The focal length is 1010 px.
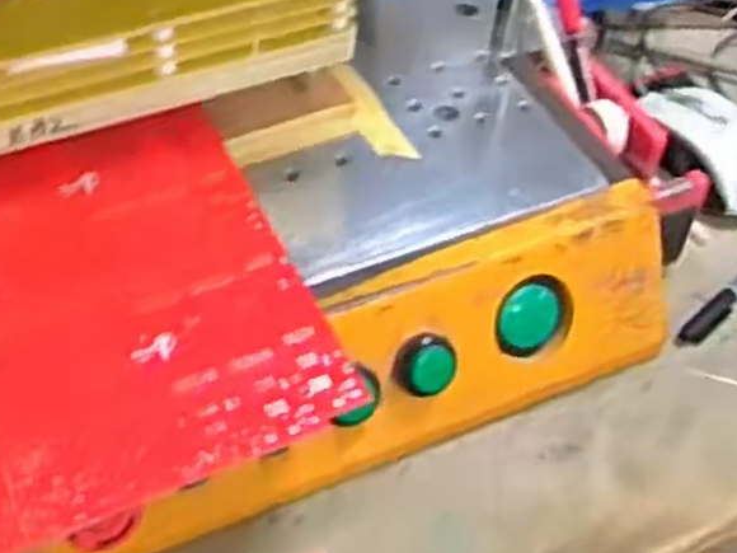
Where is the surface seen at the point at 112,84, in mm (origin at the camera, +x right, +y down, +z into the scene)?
(-123, -91, 481)

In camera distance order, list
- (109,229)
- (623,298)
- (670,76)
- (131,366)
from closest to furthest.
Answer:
(131,366) < (109,229) < (623,298) < (670,76)

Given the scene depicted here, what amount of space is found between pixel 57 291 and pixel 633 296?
0.986ft

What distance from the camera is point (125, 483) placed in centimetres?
40.5

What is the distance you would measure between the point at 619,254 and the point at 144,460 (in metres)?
0.273

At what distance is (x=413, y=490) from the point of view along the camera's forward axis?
0.512 meters

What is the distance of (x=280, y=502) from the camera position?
49.3 cm

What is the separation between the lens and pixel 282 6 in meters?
0.497

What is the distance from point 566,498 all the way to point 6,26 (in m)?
0.359

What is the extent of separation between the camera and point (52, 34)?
1.538 feet

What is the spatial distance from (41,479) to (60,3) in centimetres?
22.4

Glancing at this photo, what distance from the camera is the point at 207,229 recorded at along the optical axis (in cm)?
48.5

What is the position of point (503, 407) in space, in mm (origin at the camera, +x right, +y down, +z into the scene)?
(71, 69, 529)

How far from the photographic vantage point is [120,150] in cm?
51.6

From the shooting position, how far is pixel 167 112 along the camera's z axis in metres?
0.534

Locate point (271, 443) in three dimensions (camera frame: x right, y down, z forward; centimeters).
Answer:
(-4.1, 7.0, 42.1)

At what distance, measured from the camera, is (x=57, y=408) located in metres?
0.419

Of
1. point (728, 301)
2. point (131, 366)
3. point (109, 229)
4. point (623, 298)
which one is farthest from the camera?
point (728, 301)

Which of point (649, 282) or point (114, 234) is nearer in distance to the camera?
point (114, 234)

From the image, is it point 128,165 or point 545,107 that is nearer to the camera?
point 128,165

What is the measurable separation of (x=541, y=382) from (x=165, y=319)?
0.676 feet

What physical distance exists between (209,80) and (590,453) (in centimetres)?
27.8

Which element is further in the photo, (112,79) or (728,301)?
(728,301)
